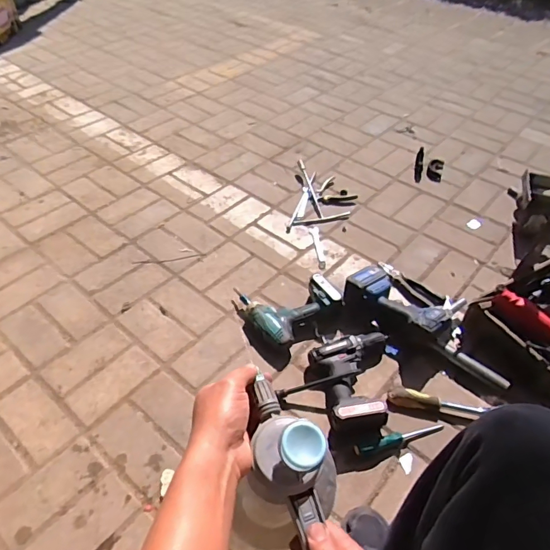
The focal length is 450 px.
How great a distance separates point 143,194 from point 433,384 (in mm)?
992

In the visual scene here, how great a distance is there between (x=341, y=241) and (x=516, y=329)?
0.516 m

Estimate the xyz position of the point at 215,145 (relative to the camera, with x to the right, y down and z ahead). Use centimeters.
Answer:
(-21.2, -46.1, 159.1)

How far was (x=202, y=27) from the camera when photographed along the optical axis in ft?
7.689

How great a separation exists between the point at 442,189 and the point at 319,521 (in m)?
1.194

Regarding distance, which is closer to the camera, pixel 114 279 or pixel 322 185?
pixel 114 279

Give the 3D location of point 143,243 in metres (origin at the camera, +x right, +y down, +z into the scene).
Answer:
(-0.367, -0.088, 1.239)

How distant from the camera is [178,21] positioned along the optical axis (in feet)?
7.779

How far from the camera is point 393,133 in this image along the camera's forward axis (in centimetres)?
165.2

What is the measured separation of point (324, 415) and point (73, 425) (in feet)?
1.639

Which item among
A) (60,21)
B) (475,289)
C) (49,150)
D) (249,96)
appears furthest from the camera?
(60,21)

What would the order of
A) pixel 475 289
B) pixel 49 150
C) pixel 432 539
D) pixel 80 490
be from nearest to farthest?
pixel 432 539 < pixel 80 490 < pixel 475 289 < pixel 49 150

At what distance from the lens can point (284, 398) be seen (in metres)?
0.915

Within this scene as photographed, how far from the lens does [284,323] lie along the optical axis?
1.009 m

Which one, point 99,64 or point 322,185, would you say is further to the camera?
point 99,64

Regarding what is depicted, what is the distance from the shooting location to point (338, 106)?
178.3 cm

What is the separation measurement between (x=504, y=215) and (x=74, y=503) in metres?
1.279

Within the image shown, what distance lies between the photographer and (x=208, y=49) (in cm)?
220.3

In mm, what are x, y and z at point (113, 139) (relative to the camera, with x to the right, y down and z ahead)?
(-580, -486, 1601)

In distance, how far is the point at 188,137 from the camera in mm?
1621

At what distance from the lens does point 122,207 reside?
1333 millimetres

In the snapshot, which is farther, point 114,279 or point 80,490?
point 114,279

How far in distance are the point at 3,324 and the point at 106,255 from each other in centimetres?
30.0
